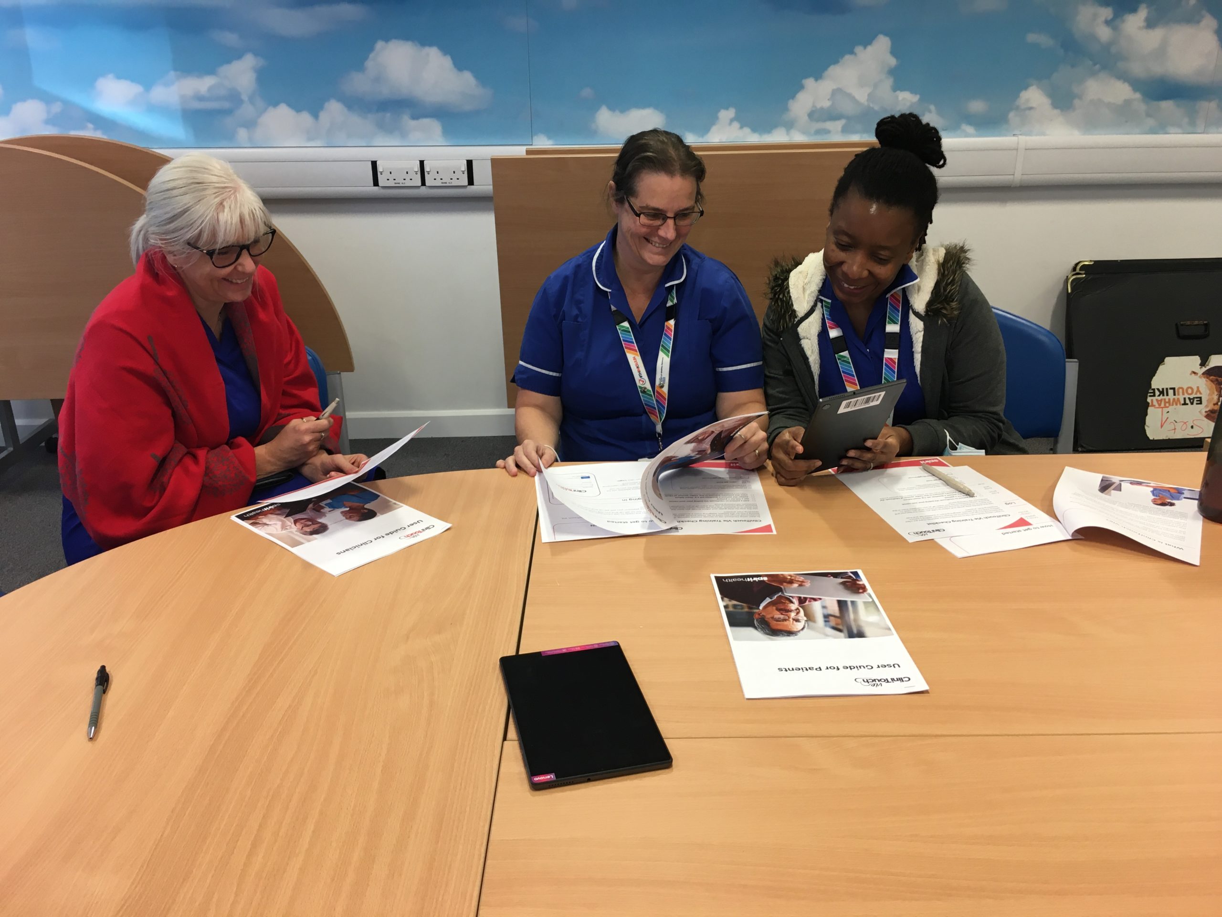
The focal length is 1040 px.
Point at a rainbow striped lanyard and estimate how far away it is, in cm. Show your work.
Pixel: (638, 365)
Endpoints: (659, 450), (671, 287)
Span in the image = √((671 − 659)² + (450 − 287)²) = 163 px
Actual span ≈ 31.4 cm
Depth = focal length × actual span ÷ span in the image = 1040 × 31.4 ÷ 163 = 200.3 cm
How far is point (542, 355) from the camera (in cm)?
202.5
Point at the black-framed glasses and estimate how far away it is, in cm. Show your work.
Pixel: (237, 251)
Endpoints: (208, 258), (275, 240)
Span in the image = √((275 − 208)² + (258 − 240)²) = 69 px
Actual span ≈ 11.8 cm
Depth = focal length × actual span ÷ span in the image = 1040 × 11.8 ÷ 69 = 177.9 cm
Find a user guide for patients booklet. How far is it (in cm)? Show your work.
Pixel: (813, 636)
Endpoints: (718, 604), (923, 677)
Span in the image = √((923 − 718)² + (677 − 604)²) = 218 px
Actual span ≈ 26.7 cm
Depth = focal length × actual span ÷ span in the image = 1040 × 26.7 ÷ 218 = 127.4 cm
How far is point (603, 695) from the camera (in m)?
1.182
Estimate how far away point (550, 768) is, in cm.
108.9
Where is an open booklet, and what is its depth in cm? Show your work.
Pixel: (658, 494)
Endpoints: (540, 506), (758, 479)
Span in the image = √((758 − 540)² + (506 − 479)²) = 220 px
Actual span ≈ 33.9 cm
Depth = focal length × actual span ÷ span in the image = 1040 × 33.9 ÷ 220 = 160.3 cm
